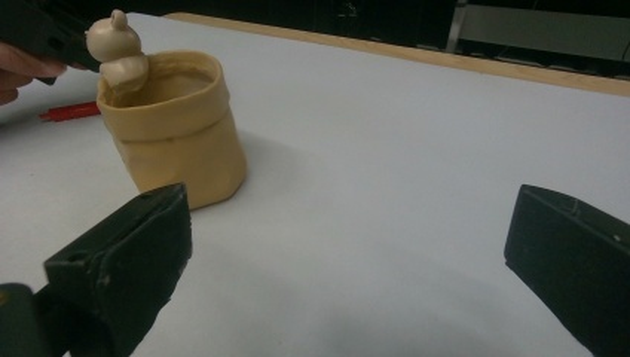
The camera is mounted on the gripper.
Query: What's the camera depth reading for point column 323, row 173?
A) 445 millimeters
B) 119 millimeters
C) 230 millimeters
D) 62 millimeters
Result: C) 230 millimeters
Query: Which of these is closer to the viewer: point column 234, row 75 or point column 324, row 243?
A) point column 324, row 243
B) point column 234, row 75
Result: A) point column 324, row 243
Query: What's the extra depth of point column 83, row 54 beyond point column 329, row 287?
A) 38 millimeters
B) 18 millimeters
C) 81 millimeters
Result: C) 81 millimeters
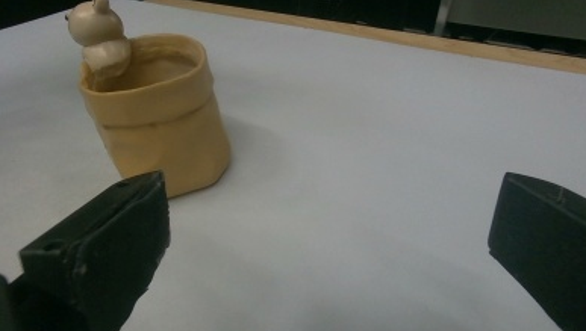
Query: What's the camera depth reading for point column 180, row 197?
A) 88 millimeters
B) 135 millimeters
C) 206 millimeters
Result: C) 206 millimeters
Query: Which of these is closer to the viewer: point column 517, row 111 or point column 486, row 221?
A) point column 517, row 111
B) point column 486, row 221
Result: B) point column 486, row 221
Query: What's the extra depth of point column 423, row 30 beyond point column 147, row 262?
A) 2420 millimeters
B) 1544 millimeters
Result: B) 1544 millimeters
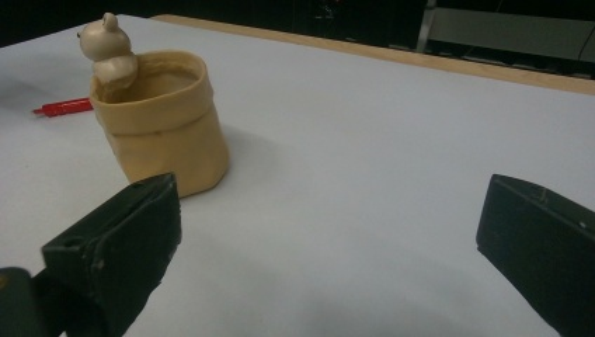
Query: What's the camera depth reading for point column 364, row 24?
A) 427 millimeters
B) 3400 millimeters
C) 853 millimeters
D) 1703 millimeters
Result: D) 1703 millimeters
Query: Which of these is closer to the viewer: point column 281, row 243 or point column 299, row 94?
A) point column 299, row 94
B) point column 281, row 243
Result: B) point column 281, row 243
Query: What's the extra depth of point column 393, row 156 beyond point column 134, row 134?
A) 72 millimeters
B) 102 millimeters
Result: A) 72 millimeters
